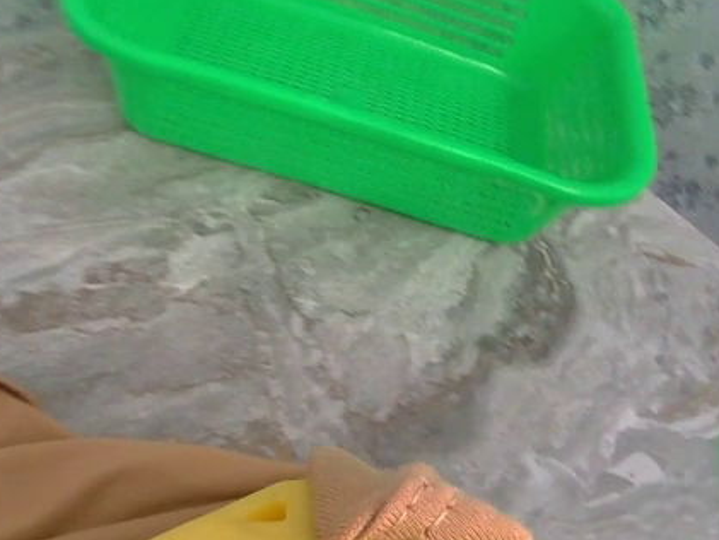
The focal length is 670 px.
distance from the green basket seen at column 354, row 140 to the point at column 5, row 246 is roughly 8.3 inches
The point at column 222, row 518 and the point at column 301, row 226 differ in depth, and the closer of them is the point at column 222, row 518.
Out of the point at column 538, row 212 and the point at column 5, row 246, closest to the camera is the point at column 5, row 246.
